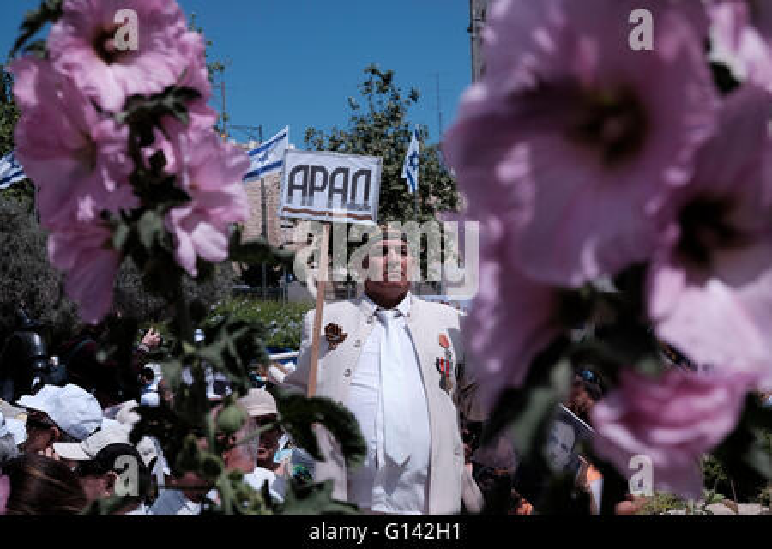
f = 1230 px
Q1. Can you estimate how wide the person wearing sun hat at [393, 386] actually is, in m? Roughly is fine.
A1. 0.6 m, roughly.

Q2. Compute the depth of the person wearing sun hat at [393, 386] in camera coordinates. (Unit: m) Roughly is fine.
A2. Around 3.6 m.

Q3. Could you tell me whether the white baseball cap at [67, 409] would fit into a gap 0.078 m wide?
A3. No.

